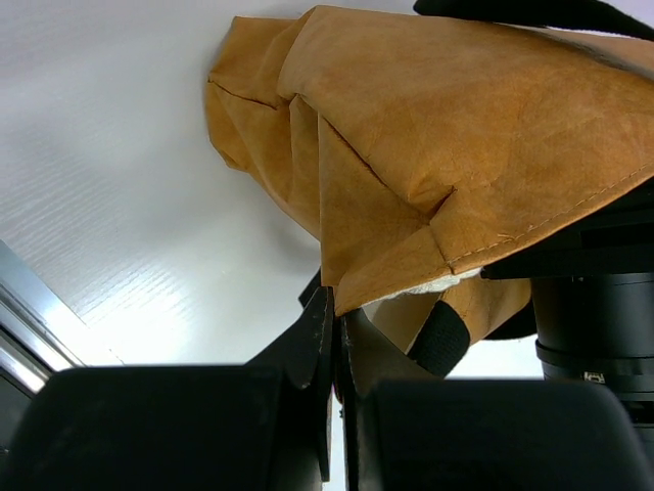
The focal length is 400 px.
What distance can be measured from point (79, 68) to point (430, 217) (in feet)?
0.776

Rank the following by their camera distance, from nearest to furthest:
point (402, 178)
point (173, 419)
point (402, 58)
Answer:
point (173, 419), point (402, 178), point (402, 58)

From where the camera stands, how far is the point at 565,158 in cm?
12.0

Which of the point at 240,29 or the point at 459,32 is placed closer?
the point at 459,32

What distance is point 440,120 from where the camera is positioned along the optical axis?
132 mm

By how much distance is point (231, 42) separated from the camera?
0.282 meters

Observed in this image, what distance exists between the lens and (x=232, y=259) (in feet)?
1.094

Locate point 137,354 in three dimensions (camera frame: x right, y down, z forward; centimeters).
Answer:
(-15.0, 8.3, 30.6)

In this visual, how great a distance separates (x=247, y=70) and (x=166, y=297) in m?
0.178

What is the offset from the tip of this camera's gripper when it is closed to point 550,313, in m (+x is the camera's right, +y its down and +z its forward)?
(0.091, 0.009, 0.018)

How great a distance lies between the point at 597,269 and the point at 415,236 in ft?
0.241

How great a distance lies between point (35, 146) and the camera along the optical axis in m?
0.235

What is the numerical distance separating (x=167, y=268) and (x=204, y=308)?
0.160 feet

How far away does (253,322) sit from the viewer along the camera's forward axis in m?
0.364

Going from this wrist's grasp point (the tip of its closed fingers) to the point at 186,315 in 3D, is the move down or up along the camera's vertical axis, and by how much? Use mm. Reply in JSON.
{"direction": "down", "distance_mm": 37}

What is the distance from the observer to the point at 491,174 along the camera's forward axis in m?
0.123

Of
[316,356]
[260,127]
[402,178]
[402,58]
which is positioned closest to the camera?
[316,356]

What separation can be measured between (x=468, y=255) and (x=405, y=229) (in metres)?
0.026

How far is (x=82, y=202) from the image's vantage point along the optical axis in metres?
0.257

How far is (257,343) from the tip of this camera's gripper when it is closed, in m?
0.245

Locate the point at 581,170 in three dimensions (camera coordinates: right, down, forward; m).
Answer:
(0.074, -0.022, 0.117)

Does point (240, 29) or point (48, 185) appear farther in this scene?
point (240, 29)

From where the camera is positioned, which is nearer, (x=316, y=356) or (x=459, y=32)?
(x=316, y=356)

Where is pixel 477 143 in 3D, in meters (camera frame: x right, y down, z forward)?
(0.047, -0.033, 0.127)

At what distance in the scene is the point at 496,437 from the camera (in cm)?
3.0

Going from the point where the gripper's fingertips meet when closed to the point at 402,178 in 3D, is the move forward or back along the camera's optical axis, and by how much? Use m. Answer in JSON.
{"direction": "back", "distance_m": 0.022}

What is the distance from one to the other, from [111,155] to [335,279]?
20.5 centimetres
